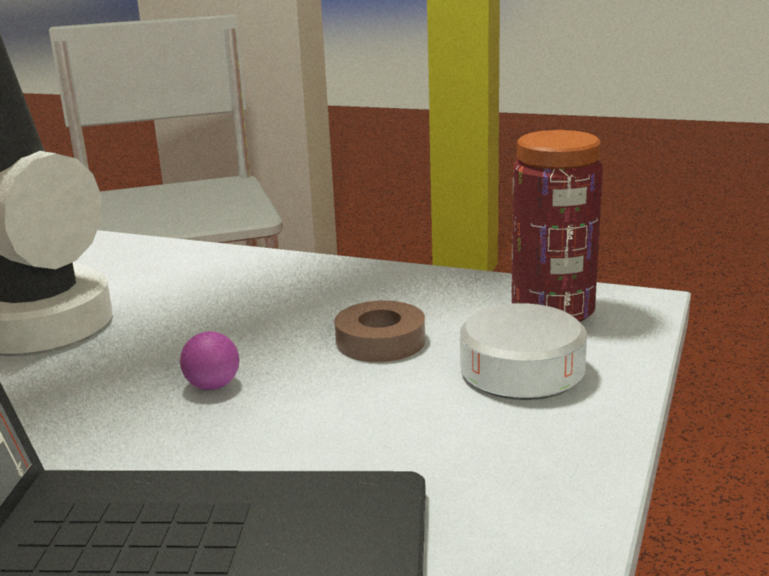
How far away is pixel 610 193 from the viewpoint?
357.2cm

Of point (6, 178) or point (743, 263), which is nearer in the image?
point (6, 178)

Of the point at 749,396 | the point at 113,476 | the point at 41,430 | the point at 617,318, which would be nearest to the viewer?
the point at 113,476

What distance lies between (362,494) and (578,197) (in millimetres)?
283

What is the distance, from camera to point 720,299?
259.9cm

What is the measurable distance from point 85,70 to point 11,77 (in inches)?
61.03

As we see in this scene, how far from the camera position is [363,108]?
17.287 ft

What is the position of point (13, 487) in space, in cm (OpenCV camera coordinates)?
(-19.9, 10.7, 49.0)

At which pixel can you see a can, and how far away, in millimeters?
(523, 351), 583 millimeters

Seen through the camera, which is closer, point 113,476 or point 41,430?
point 113,476

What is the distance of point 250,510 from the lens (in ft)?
1.568

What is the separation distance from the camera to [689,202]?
3422 millimetres

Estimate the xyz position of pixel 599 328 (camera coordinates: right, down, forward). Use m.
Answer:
(0.162, 0.031, 0.691)

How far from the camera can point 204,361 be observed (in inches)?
23.73

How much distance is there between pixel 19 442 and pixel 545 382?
31.7cm

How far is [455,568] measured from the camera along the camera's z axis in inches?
17.64

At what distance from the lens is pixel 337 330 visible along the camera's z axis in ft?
2.186

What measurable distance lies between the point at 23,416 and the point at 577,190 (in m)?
0.408
